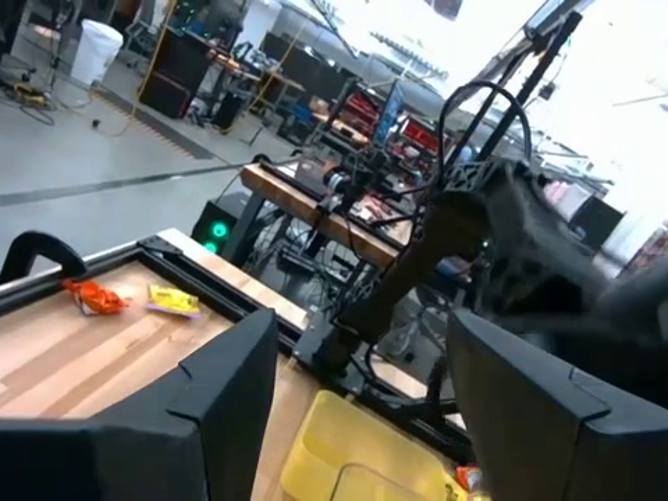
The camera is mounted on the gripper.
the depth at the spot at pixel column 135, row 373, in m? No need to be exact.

0.53m.

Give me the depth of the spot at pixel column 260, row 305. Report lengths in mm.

806mm.

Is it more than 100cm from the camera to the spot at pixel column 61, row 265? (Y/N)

N.

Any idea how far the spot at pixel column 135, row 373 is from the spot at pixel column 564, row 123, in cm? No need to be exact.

536cm.

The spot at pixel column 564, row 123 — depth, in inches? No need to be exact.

193in.

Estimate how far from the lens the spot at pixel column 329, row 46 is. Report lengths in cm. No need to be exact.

522cm.

